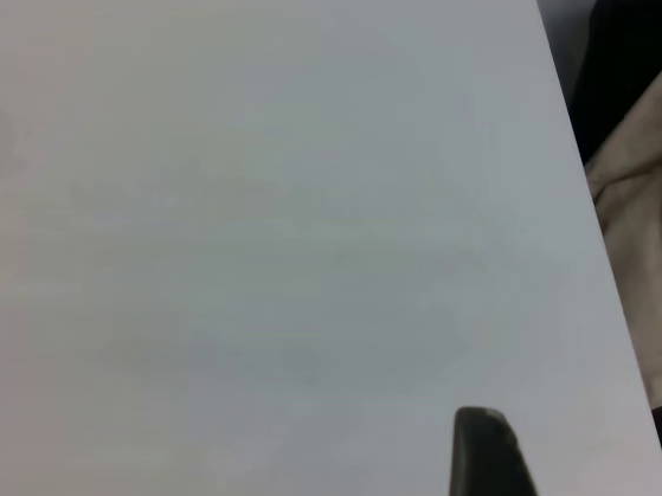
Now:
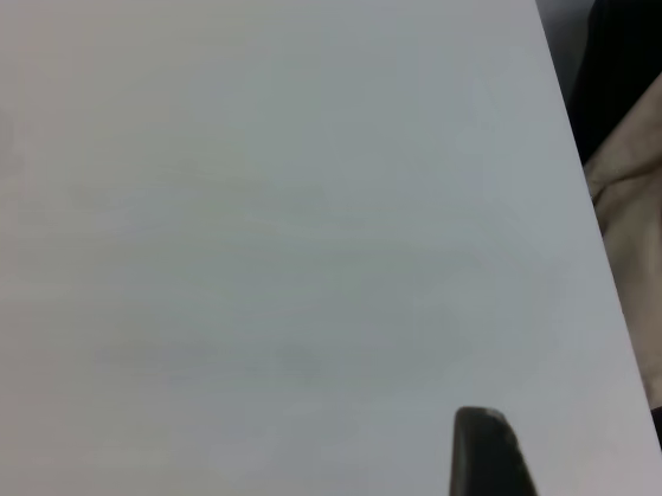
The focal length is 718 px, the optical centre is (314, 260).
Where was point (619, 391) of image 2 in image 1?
[619, 390]
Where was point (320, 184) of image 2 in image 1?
[320, 184]
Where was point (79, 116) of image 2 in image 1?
[80, 117]
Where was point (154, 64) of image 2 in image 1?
[154, 64]
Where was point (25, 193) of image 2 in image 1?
[26, 193]
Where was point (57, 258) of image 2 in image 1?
[58, 258]
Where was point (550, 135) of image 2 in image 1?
[550, 135]
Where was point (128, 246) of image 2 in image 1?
[128, 247]
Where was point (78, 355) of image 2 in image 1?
[79, 355]
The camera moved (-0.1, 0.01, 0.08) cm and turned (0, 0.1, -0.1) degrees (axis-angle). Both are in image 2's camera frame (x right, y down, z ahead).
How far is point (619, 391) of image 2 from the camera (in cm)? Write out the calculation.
In image 1: (619, 390)
Lens distortion: small
With the camera's turn undone = (619, 390) rotated by (0, -0.1, 0.1) degrees = (617, 390)
Parallax in x = 617 - 619 = -2 px, too small to triangulate
Depth by eye: about 51.1 cm
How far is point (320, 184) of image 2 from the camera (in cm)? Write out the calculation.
In image 1: (320, 184)
Lens distortion: small
With the camera's turn undone = (320, 184) rotated by (0, -0.1, 0.1) degrees = (319, 184)
Parallax in x = 319 - 320 = -1 px, too small to triangulate
Depth by eye: about 58.1 cm
